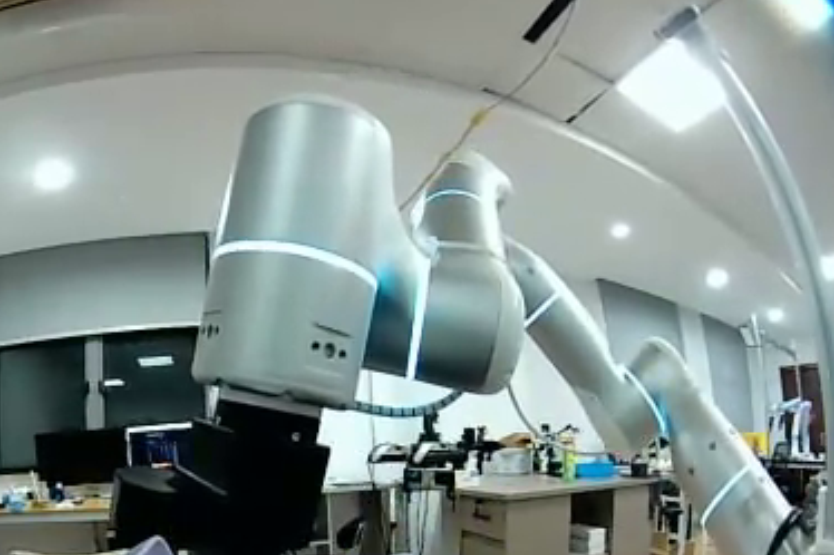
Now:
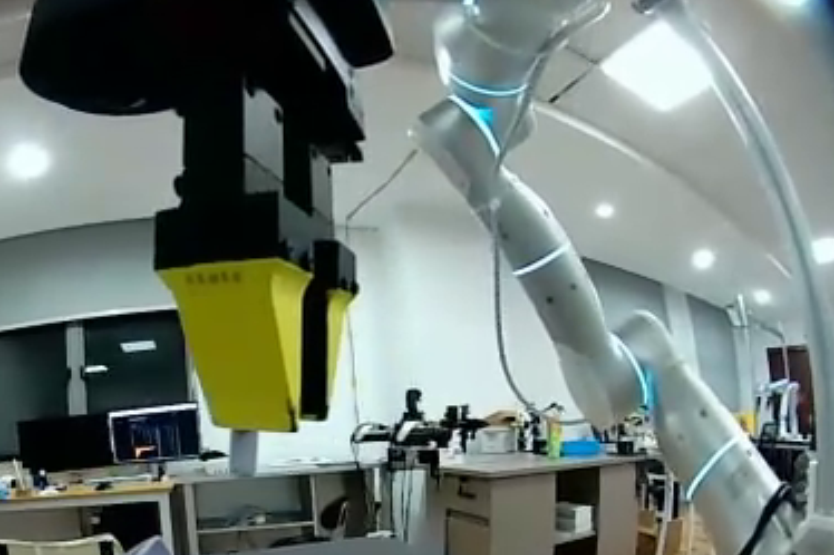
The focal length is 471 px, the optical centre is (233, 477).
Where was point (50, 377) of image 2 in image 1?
[68, 390]
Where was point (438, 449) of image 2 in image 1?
[454, 470]
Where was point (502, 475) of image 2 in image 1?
[518, 497]
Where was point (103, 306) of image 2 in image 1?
[122, 321]
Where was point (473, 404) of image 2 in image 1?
[490, 426]
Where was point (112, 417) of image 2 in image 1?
[129, 433]
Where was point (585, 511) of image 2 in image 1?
[599, 533]
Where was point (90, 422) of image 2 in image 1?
[107, 436]
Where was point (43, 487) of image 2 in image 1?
[60, 500]
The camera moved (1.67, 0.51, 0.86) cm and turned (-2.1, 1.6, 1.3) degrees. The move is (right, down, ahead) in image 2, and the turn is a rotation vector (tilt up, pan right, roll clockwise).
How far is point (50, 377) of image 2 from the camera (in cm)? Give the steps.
Same point in image 1: (68, 390)
Lens distortion: too large to triangulate
Estimated depth: about 284.1 cm
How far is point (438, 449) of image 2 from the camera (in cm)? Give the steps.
Same point in image 1: (454, 470)
Lens distortion: too large to triangulate
Estimated depth: about 194.0 cm
